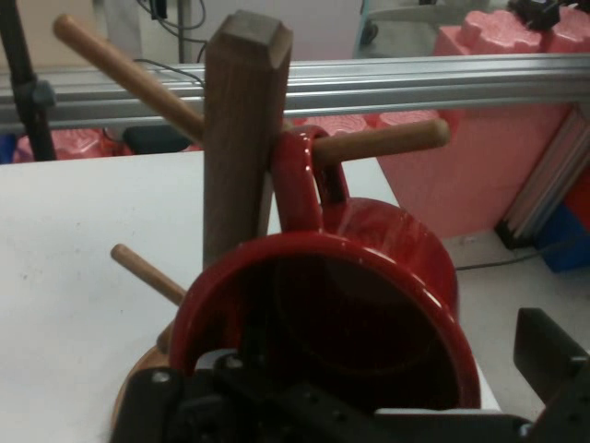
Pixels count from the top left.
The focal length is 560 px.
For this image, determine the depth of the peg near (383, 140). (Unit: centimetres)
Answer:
roughly 17.8 centimetres
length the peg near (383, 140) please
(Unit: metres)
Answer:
roughly 0.044 metres
